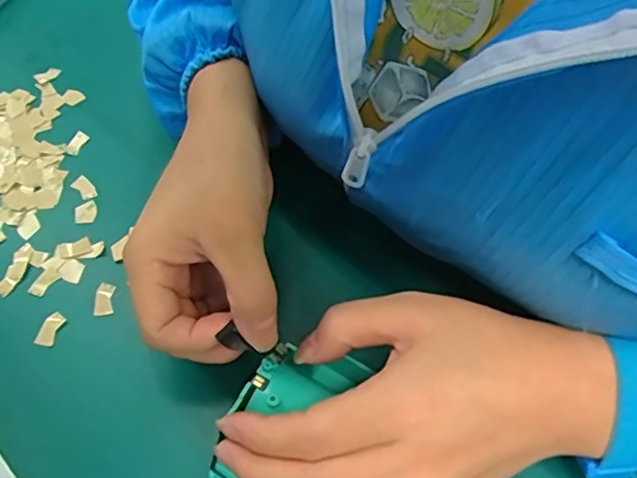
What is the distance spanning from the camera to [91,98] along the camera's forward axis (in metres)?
0.420

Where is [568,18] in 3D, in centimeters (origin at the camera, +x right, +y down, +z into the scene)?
(7.4, -6.7, 19.0)

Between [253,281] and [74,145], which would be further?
[74,145]

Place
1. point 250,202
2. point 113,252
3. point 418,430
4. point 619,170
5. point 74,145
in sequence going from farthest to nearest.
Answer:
point 74,145 > point 113,252 > point 250,202 > point 418,430 > point 619,170

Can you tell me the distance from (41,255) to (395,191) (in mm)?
220

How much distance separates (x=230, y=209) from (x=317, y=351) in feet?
0.258

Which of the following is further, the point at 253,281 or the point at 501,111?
the point at 253,281

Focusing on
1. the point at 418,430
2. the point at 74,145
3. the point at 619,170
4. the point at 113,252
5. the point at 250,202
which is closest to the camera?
the point at 619,170

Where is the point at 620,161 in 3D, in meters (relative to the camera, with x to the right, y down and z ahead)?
(0.100, -0.027, 0.218)

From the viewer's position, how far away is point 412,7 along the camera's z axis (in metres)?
0.232

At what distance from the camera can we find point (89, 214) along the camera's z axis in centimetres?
36.8

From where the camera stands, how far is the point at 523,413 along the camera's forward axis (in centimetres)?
26.2

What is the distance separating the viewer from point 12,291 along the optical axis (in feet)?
1.100

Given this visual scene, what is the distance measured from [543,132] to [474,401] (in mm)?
109

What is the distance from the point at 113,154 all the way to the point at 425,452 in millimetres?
275

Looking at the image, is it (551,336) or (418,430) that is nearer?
(418,430)

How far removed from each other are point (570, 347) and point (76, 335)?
0.820 feet

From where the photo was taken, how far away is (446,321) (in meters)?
0.274

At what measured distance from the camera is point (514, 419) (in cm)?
26.0

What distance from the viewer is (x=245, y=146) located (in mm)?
280

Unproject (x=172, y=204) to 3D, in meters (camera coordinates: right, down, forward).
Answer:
(-0.071, -0.017, 0.279)

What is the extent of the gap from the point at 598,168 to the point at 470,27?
67 mm

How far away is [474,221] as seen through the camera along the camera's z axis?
26.4cm
